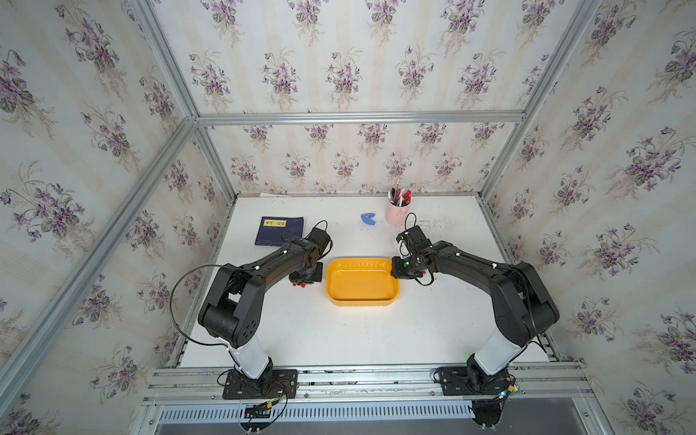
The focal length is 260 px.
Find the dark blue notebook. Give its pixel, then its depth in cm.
(272, 231), 107.9 cm
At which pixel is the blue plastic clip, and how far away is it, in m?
(367, 218), 1.126 m
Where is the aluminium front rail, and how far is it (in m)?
(545, 394), 0.742 m
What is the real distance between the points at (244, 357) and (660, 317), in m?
0.931
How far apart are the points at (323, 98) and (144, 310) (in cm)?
86.4
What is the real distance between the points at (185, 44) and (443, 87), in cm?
82.8
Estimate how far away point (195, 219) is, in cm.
99.8
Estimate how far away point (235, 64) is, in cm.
84.3
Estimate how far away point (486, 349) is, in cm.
60.8
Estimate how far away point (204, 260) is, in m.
1.049
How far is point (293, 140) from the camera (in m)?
1.058
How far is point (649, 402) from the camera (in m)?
0.617
